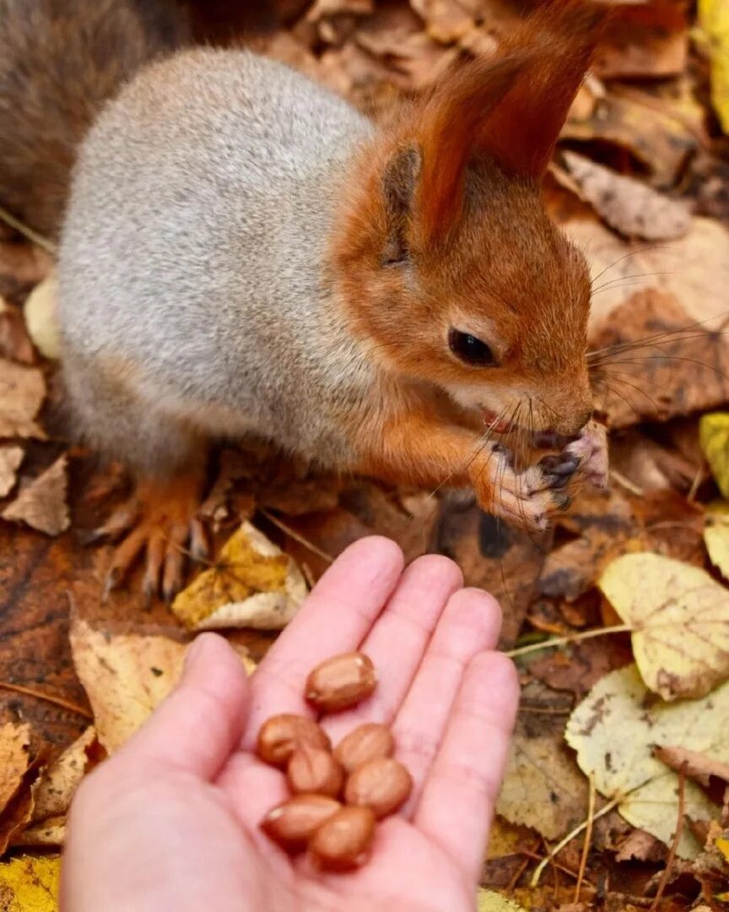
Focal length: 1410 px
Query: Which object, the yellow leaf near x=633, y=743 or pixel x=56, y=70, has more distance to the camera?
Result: pixel x=56, y=70
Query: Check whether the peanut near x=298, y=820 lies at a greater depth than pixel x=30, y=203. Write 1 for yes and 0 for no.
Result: 0
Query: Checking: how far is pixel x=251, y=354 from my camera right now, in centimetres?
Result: 41.3 centimetres
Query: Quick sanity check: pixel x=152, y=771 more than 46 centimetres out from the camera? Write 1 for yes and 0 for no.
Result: 0
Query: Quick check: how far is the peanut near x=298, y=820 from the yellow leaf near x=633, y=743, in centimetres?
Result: 13.3 centimetres
